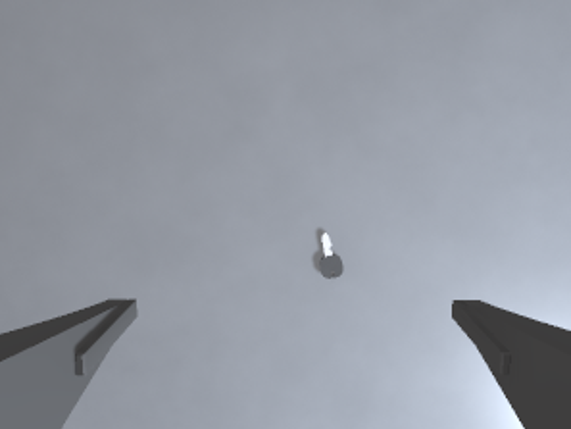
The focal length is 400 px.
The range from the camera to the spot at pixel 464,37 is 0.311 m.
The range from the camera to the spot at pixel 508,75 is 0.315 m.
The range from the camera to the key near 329,260 is 0.341 m.
